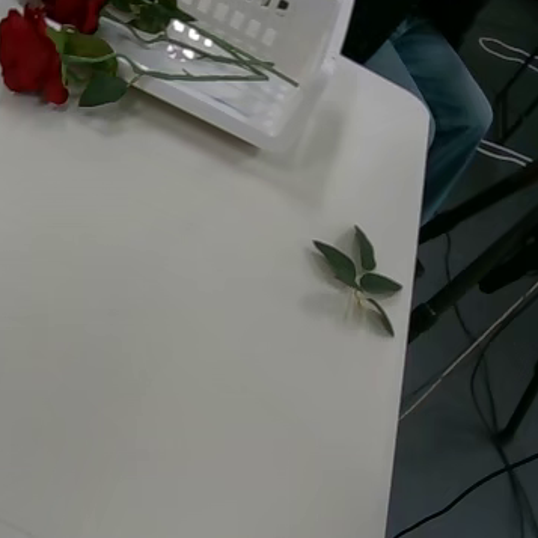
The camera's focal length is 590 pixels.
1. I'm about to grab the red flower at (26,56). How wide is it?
approx. 2.3 inches
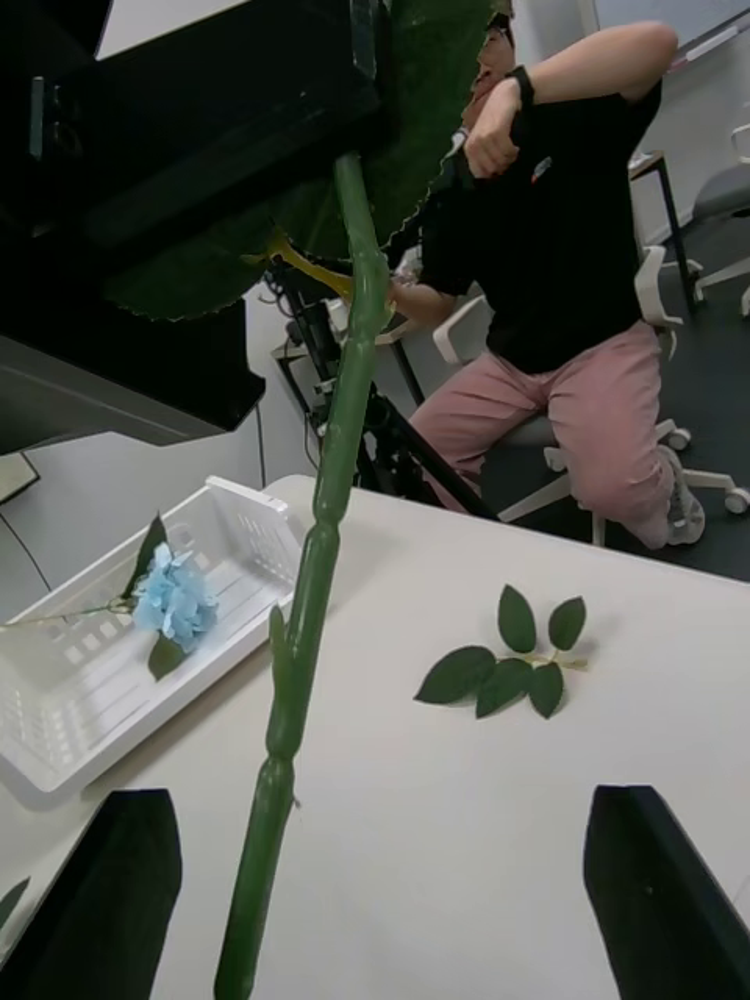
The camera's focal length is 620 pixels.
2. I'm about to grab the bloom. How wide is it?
approx. 4.1 inches
